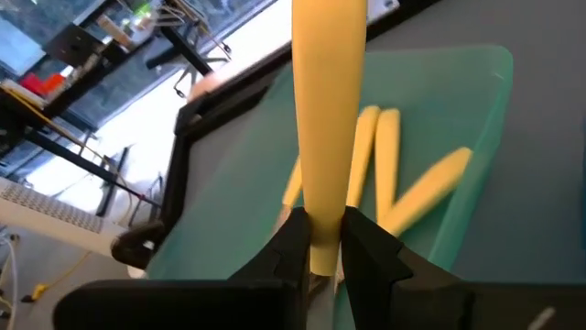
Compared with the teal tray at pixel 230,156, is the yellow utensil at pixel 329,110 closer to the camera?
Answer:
yes
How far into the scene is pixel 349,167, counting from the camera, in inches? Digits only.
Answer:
3.4
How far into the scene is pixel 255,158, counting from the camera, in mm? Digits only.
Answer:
278
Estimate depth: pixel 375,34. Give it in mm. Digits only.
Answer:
341
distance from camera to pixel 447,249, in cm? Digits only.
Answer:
15.9
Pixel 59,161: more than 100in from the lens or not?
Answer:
yes
